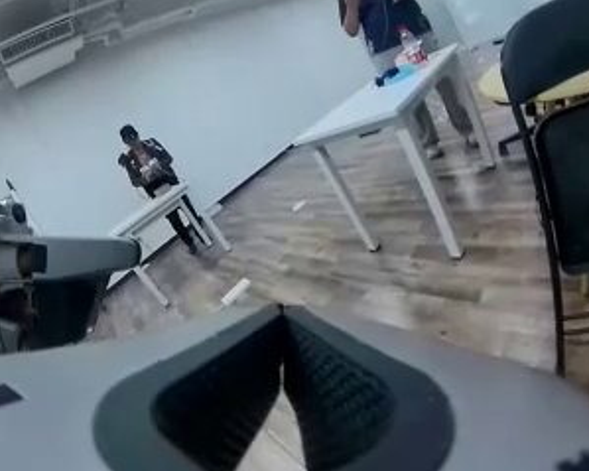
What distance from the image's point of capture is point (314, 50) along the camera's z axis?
494.8 centimetres

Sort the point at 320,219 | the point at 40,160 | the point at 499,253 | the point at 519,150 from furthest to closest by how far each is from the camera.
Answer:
the point at 40,160
the point at 320,219
the point at 519,150
the point at 499,253

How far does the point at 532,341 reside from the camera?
0.816 meters

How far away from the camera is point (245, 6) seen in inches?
164.07

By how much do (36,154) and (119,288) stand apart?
6.667 feet

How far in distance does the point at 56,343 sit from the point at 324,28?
649.8 centimetres

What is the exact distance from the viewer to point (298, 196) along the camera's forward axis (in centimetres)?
299.5

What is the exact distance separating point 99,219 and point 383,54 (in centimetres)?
376.2

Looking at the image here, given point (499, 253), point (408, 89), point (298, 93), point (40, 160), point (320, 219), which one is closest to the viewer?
point (408, 89)

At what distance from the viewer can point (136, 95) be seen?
11.503ft

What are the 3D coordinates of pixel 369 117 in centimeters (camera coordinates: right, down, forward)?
(27.9, -42.4, 100.1)

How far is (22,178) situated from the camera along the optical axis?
2900 mm

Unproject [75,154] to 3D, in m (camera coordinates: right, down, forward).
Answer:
(-2.852, -0.913, 3.215)

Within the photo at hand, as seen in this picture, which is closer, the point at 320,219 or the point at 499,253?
the point at 499,253

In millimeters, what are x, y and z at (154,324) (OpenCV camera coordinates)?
(-1131, 763, 2344)

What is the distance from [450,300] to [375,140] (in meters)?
2.355

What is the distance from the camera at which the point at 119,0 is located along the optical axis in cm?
247.4

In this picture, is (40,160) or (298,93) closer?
(40,160)

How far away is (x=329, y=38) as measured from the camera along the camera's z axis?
5.121 m

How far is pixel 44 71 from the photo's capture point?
2.708 meters

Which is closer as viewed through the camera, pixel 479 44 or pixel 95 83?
pixel 95 83

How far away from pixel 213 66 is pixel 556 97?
4638 mm

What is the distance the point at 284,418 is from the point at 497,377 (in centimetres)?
126.9
